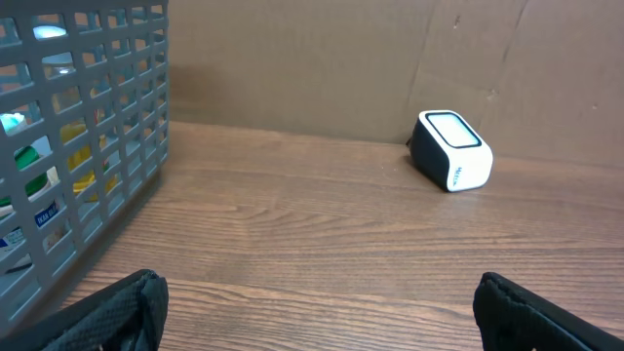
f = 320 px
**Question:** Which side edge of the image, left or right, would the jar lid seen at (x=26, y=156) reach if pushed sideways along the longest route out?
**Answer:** Right.

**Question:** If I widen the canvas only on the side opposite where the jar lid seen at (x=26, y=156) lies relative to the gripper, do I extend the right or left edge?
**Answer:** Right.

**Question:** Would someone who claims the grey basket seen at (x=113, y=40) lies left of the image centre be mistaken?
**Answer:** No.

